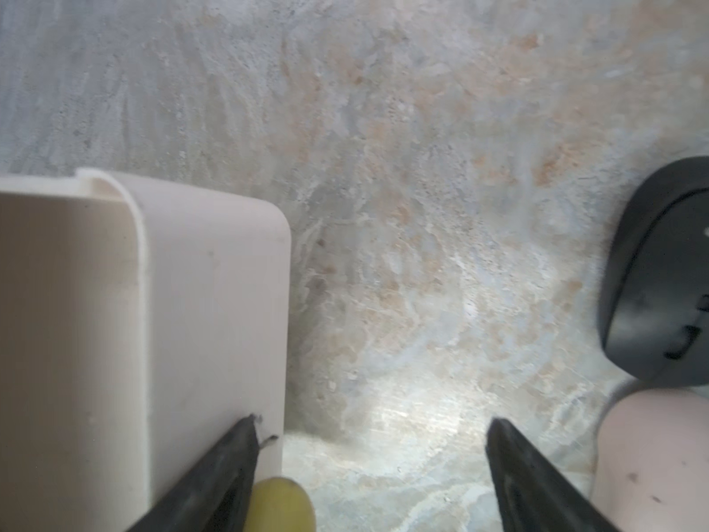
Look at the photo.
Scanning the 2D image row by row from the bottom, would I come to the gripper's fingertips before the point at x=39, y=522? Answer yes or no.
No.
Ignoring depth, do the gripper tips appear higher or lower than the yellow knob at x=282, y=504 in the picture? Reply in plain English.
The gripper tips are higher in the picture.
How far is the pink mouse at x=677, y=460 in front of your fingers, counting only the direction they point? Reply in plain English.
Looking down the gripper's axis, the fingertips are behind the pink mouse at x=677, y=460 by 15 millimetres.
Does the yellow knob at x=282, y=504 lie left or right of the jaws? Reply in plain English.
From the hand's current position, the yellow knob at x=282, y=504 is to the left.
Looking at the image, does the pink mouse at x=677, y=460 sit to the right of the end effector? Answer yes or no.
Yes
